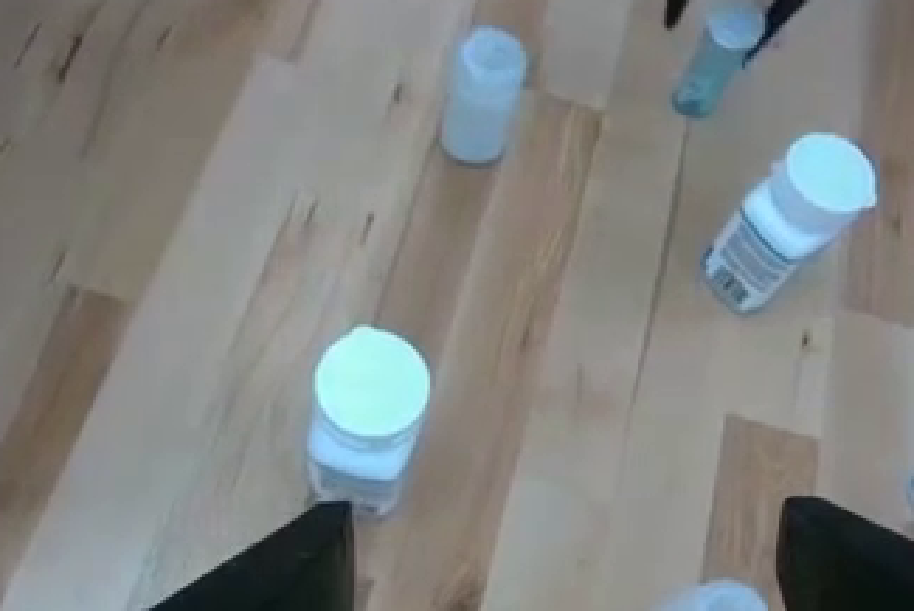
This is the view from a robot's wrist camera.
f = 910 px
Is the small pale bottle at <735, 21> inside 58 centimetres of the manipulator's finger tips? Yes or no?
Yes
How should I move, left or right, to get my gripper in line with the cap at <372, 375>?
left
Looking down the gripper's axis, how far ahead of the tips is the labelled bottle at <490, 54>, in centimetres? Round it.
33
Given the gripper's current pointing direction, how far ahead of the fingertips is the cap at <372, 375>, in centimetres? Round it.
19
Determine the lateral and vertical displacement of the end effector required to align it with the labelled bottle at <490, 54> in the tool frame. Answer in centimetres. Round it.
1 to the left; 6 up
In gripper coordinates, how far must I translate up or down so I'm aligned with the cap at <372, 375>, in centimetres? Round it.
5 down
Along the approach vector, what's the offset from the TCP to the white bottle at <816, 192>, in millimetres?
276
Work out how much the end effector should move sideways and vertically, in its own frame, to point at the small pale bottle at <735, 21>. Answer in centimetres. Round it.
11 to the right; 7 up
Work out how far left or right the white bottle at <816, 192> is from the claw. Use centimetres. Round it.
12 to the right
